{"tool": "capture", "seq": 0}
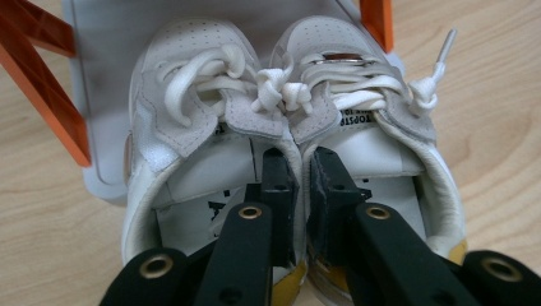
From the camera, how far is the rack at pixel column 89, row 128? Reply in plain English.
It's about 20.2 cm away.

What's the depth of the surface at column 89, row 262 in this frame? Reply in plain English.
Roughly 17.2 cm.

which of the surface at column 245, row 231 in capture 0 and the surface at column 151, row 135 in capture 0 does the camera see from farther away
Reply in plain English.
The surface at column 151, row 135 in capture 0 is farther.

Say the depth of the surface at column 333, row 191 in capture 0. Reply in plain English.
7.6 cm from the camera.

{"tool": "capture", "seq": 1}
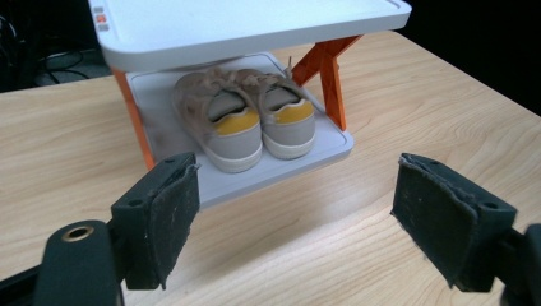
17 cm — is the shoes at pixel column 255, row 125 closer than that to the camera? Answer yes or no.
no

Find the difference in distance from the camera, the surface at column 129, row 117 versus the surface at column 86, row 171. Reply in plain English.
Something like 6.2 cm.

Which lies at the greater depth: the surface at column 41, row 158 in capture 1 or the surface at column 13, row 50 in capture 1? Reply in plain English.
It's the surface at column 13, row 50 in capture 1.

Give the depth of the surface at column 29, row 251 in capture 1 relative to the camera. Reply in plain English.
About 23.8 cm.

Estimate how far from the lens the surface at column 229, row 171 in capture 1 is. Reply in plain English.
Roughly 30.1 cm.

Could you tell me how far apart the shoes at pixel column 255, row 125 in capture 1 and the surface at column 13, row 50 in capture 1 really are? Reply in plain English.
Roughly 164.2 cm.

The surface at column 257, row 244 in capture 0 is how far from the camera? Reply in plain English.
Somewhere near 6.1 cm.

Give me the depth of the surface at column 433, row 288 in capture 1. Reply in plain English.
That's 24.8 cm.

